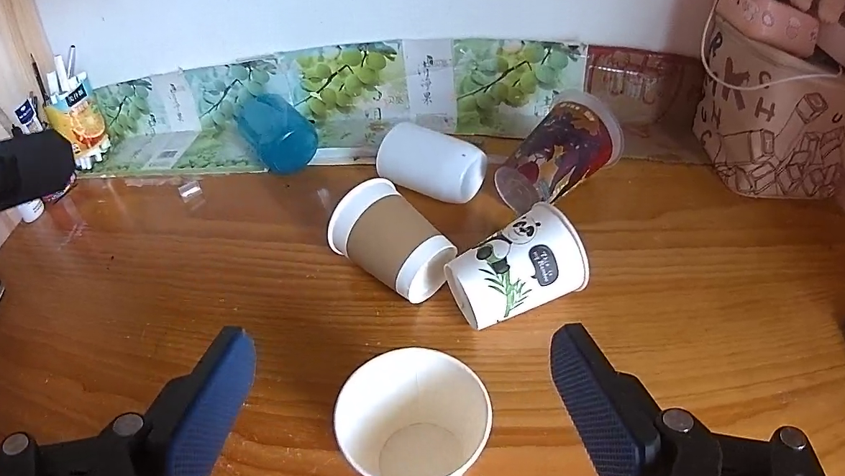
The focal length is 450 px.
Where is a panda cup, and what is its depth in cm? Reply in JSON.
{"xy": [535, 262], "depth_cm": 27.9}
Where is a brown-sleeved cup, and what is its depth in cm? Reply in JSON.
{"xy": [375, 226], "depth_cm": 32.0}
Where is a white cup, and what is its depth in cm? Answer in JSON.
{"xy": [416, 412], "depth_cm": 24.1}
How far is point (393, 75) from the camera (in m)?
0.508
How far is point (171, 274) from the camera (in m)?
0.377
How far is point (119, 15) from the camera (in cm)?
47.8
